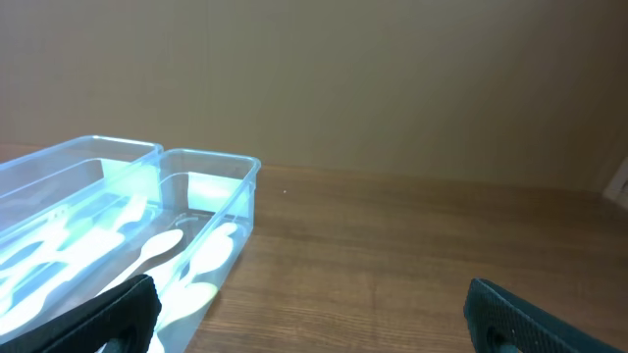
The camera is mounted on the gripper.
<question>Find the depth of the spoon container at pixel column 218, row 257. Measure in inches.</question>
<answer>approx. 13.9 inches</answer>
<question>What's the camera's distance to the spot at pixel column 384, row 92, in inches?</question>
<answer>approx. 22.2 inches</answer>
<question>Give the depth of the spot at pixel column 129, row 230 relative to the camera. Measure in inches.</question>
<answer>approx. 15.6 inches</answer>
